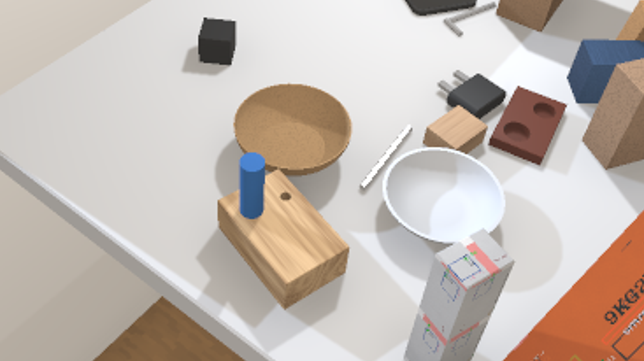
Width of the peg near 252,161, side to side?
1.7 cm

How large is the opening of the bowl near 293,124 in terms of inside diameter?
9.4 cm

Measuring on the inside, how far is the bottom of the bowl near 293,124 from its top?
2.7 cm

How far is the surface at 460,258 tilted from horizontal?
0°

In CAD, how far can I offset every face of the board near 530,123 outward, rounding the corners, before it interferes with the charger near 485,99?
0.5 cm

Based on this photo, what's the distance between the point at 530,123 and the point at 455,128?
7.4 cm

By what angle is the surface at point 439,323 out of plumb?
0°

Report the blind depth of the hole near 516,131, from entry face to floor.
0.8 cm

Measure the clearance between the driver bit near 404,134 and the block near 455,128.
1.3 cm

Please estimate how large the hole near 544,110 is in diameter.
2.0 cm

